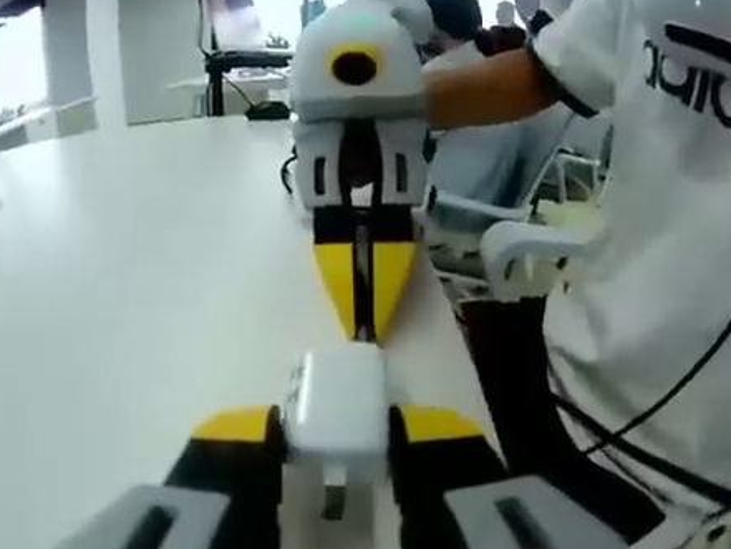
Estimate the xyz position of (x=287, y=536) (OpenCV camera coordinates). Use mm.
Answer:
(-24, 95, 96)

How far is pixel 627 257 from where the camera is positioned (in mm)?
248

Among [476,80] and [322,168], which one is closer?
[322,168]

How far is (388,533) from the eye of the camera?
0.10m

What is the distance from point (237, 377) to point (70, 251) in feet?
0.70

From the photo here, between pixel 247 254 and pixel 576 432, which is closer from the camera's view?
pixel 247 254

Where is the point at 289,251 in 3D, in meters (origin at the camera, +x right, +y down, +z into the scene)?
(-0.055, -0.016, 0.246)

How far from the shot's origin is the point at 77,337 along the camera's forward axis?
5.96 inches

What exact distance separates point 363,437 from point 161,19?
5355 mm

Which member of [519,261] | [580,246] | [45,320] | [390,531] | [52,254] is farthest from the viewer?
[519,261]

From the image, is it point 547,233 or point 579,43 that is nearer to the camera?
point 579,43

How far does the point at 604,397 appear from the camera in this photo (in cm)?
24.5

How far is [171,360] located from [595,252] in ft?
1.26

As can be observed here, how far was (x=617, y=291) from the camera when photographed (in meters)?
0.26

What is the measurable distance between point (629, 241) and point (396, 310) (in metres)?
0.23

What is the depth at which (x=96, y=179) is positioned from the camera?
35.5 centimetres

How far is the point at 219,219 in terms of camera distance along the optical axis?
10.98 inches

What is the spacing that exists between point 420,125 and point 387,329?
122 mm

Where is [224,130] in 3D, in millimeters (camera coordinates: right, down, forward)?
(-256, -263, 563)

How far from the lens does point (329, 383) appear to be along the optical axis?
0.11m

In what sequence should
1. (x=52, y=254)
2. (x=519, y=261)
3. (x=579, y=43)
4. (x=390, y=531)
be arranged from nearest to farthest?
(x=390, y=531)
(x=52, y=254)
(x=579, y=43)
(x=519, y=261)

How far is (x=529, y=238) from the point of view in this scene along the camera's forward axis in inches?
17.99

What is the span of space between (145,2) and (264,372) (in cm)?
550.1
